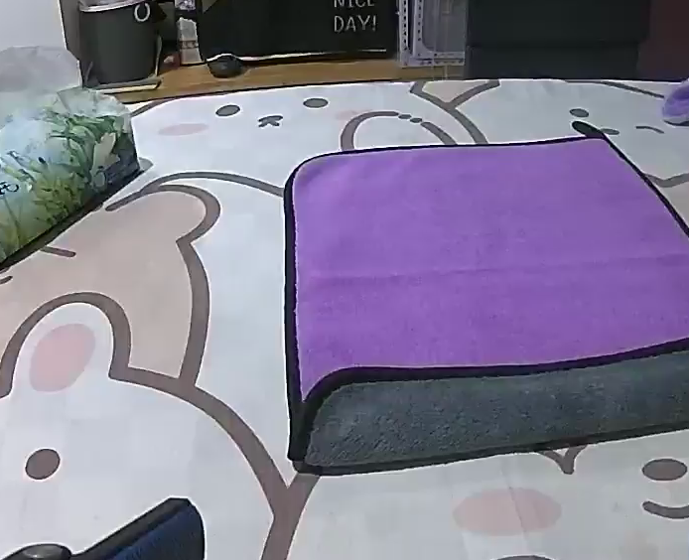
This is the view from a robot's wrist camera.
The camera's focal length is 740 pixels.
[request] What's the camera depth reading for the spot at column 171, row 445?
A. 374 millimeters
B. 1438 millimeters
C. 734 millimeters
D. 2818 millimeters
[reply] A
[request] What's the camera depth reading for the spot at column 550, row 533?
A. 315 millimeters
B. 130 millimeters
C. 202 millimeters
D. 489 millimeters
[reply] A
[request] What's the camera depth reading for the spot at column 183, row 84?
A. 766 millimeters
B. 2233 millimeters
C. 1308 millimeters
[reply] B
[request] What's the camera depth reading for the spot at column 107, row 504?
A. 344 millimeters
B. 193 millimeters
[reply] A
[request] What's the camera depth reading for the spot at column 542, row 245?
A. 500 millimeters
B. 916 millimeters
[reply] A
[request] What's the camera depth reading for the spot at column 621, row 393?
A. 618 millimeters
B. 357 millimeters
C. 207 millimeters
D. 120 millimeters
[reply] B
